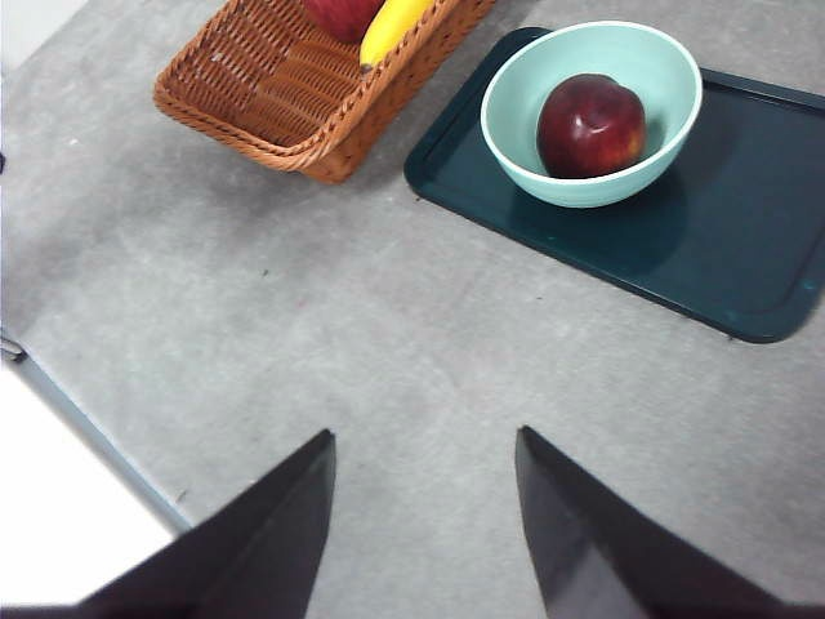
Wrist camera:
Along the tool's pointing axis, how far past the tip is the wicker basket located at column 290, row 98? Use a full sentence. Along where the gripper points, the separation between its tips and the wicker basket is 41.5 cm.
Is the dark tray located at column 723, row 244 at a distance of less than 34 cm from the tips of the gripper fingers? yes
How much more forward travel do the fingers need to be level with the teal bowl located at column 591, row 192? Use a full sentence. The axial distance from the jaws to the teal bowl is 21.1 cm.
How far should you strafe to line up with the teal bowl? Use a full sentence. I need to move sideways to line up with the teal bowl, and the move is 9.0 cm to the right.
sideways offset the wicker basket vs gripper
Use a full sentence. The lateral offset of the wicker basket from the gripper fingertips is 11.1 cm to the left.
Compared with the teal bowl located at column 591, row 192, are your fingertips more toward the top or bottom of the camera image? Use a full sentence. The fingertips are closer to the bottom edge than the teal bowl located at column 591, row 192.
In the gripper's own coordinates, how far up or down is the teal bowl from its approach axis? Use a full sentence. Aligning the fingers with the teal bowl, as seen in the wrist camera, takes a vertical move of 1.6 cm up.
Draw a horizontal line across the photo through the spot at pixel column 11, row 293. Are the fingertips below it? Yes.
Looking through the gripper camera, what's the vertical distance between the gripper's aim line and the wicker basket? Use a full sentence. The vertical component of the wicker basket's offset from the gripper axis, in the wrist image, is 5.9 cm up.
